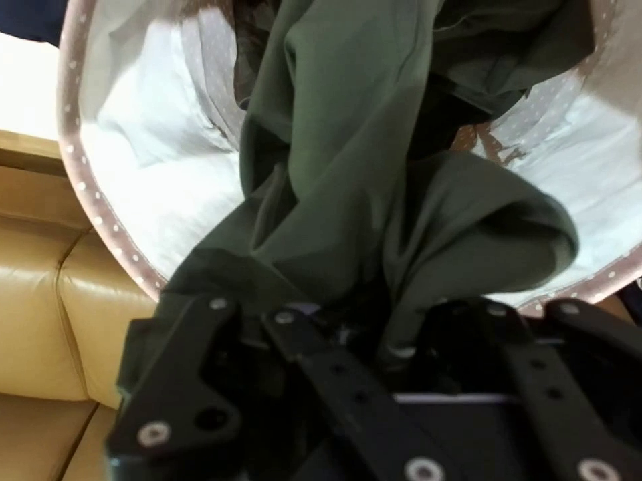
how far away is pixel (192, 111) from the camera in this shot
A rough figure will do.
44 centimeters
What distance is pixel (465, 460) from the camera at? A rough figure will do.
8 centimeters
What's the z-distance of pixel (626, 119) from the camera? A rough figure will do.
38 centimeters
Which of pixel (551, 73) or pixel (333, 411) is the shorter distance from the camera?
Pixel (333, 411)
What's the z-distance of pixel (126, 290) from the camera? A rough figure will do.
102 centimeters
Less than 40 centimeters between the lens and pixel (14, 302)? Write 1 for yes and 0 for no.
0
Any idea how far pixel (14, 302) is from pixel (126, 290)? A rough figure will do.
27 centimeters
